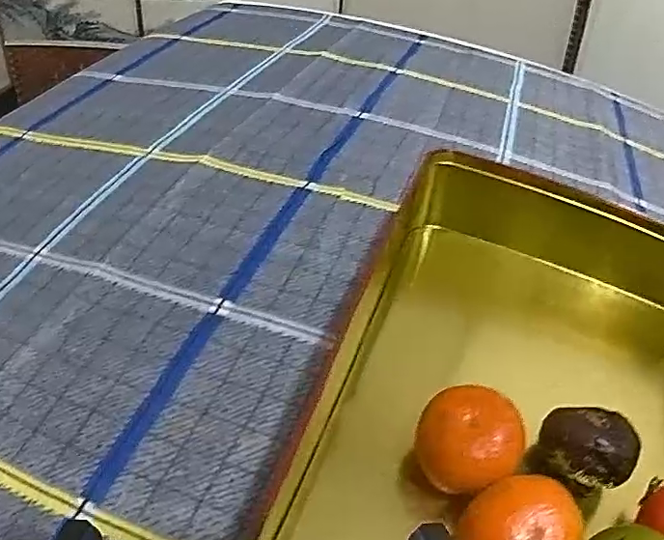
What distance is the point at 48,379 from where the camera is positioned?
215 millimetres

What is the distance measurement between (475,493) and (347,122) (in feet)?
0.941

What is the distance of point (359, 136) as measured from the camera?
1.283ft

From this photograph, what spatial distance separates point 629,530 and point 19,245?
0.297 metres

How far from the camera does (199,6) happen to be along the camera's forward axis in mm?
1234

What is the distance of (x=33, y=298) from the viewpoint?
0.249 metres

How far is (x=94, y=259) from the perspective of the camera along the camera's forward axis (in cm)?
27.3

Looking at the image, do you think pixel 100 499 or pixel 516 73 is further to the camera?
pixel 516 73

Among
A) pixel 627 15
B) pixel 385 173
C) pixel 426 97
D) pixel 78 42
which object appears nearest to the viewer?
pixel 385 173

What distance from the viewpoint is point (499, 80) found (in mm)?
517

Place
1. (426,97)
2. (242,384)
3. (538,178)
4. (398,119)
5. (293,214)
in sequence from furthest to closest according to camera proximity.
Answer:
1. (426,97)
2. (398,119)
3. (293,214)
4. (538,178)
5. (242,384)

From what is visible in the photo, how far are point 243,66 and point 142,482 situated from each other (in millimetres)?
383

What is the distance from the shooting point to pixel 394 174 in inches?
14.03

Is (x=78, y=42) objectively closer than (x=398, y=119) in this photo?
No

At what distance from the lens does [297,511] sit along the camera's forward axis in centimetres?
18.0

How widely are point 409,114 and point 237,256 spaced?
20.9 centimetres

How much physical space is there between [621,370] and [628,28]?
29.66 inches

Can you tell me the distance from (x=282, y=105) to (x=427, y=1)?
714 mm

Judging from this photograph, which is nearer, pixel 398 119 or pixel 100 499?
pixel 100 499

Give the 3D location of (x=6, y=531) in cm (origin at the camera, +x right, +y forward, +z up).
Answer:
(-10.9, 16.3, -8.6)

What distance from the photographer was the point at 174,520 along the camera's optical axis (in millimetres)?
176

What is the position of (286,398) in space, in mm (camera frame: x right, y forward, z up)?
(-17, 220, -48)

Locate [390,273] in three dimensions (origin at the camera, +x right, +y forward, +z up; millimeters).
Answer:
(24, 248, -1)
